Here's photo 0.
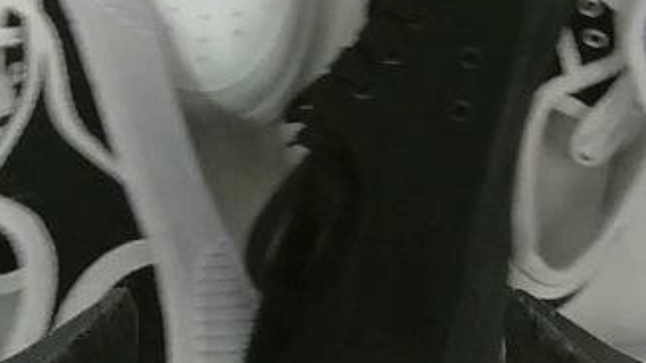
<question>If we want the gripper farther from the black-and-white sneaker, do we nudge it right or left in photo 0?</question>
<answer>right</answer>
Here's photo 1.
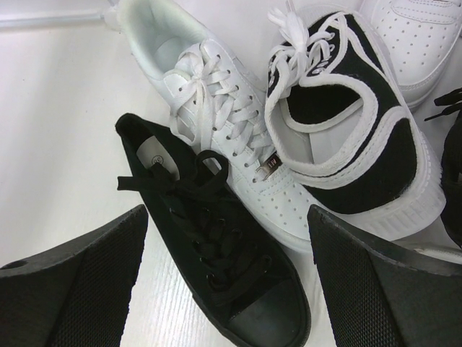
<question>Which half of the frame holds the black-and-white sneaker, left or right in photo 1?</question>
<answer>right</answer>
